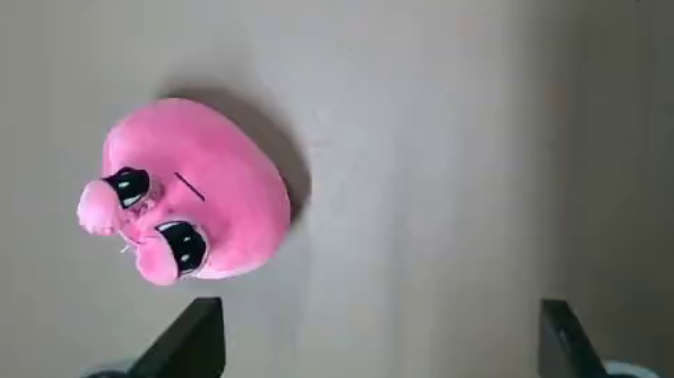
<question>Relative to the hand, does the pink plush at 191,210 fall on the left or right?</question>
<answer>Left.</answer>
